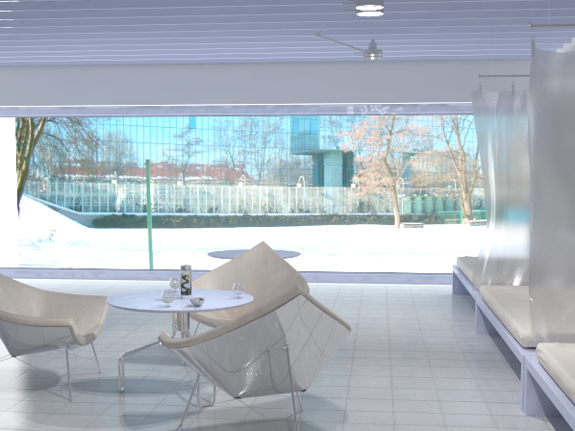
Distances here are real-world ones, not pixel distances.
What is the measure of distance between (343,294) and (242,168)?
10.6ft

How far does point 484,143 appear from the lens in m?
6.56

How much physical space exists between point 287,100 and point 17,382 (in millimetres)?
5230

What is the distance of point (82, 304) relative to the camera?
5.29 m

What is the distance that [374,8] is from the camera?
5.28 m

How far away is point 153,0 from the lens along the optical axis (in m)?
6.35

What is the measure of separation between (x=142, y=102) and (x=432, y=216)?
4.02 meters

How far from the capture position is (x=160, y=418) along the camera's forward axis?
14.0 feet

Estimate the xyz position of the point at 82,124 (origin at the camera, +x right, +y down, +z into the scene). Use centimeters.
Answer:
(-277, -122, 1155)

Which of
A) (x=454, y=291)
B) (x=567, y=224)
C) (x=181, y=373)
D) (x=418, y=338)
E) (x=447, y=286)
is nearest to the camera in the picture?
(x=567, y=224)

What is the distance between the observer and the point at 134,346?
6068 mm

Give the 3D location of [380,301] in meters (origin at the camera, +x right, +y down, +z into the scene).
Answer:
(0.90, 0.83, 8.23)

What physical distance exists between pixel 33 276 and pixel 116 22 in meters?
4.05

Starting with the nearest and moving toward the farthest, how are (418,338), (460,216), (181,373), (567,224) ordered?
1. (567,224)
2. (181,373)
3. (418,338)
4. (460,216)

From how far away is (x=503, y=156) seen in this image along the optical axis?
6485 millimetres

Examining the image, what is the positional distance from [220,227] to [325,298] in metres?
3.32

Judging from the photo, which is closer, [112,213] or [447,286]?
[447,286]

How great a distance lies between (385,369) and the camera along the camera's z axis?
5.35 meters

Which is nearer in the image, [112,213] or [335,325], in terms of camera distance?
[335,325]

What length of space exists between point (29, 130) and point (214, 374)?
8.65m

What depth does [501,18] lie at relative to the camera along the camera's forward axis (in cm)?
711

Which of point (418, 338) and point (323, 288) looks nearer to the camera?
point (418, 338)

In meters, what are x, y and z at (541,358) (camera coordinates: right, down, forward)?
(1.21, 0.68, 4.04)
